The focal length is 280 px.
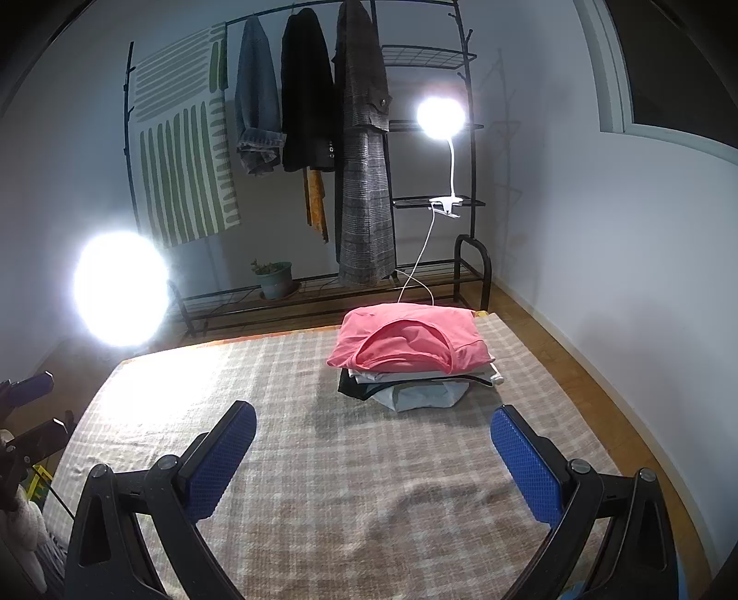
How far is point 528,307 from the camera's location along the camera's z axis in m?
1.388

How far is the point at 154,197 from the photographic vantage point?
0.848 meters

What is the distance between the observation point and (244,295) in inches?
47.72

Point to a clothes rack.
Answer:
(391,169)

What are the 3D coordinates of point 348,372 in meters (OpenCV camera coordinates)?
(-0.041, 0.087, 0.498)

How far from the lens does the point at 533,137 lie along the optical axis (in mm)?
987

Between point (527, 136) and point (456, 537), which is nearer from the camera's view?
point (456, 537)

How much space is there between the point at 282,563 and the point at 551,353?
1231 mm

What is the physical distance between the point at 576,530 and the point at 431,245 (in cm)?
177.1

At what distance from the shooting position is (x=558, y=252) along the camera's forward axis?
1070 millimetres

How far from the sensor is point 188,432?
456 mm

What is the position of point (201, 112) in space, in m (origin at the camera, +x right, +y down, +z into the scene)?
(-0.633, -0.774, 0.717)

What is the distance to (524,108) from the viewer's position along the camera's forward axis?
956 millimetres

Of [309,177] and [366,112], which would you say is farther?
[309,177]

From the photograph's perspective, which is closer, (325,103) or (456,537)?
(456,537)

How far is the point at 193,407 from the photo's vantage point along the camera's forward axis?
0.514 meters

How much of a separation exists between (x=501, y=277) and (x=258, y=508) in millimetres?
1736

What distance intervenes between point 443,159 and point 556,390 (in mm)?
1379

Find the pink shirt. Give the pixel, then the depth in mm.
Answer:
[411,341], 516 mm
